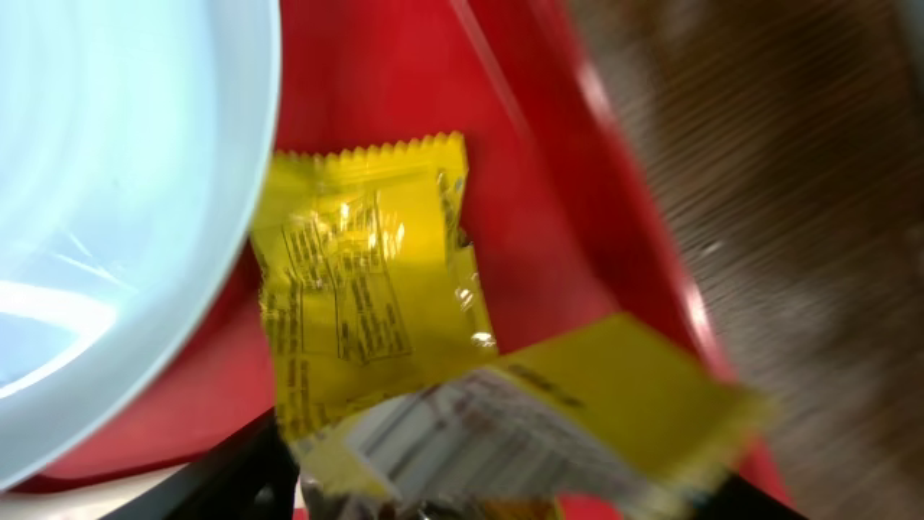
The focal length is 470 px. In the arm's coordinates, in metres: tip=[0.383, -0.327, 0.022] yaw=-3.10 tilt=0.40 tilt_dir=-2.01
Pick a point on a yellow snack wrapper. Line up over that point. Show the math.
Yellow snack wrapper: at (377, 325)
Going straight down, the gripper lands at: (439, 383)
Offset right in the picture ≈ -0.016 m
Offset up in the picture ≈ 0.022 m
Picture right, in the arm's axes = (cos(yaw), sin(yaw)) = (cos(-3.10), sin(-3.10)) = (-0.999, -0.042)
Picture up, in the arm's axes = (-sin(yaw), cos(yaw)) = (0.042, -0.999)
Move = offset right · picture right + offset up · picture up = -0.016 · (-0.999, -0.042) + 0.022 · (0.042, -0.999) = (0.017, -0.021) m
Goal = tip + move = (0.383, -0.327) + (0.017, -0.021) = (0.400, -0.348) m
Distance to move = √(0.017² + (-0.021)²) = 0.027 m
Lined up to begin with (within 0.02 m)? 0.027 ≥ 0.02, so no
